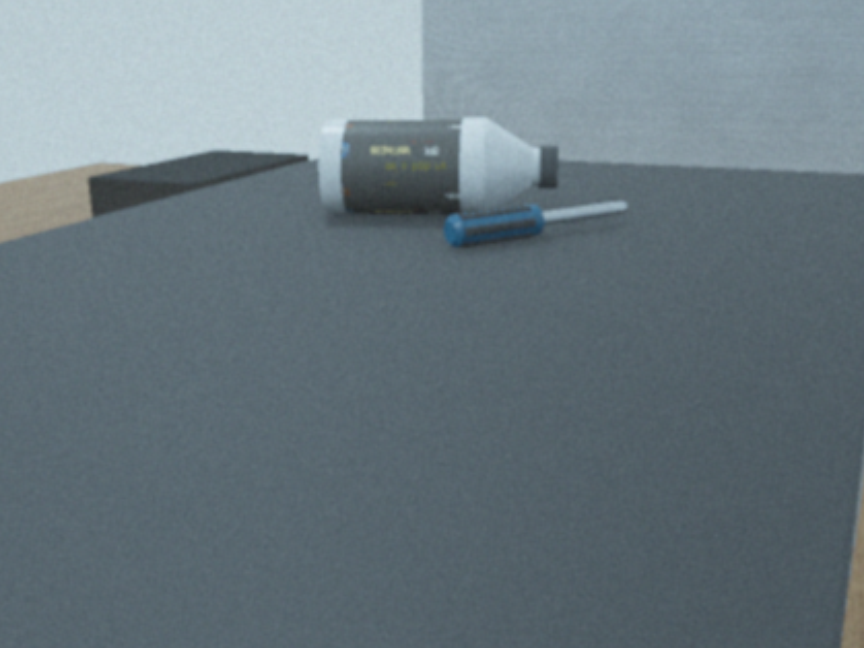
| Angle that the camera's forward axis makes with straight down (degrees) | 73 |
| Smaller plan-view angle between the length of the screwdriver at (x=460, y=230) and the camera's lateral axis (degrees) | 32 |
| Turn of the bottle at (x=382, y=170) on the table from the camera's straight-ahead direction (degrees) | 84 |
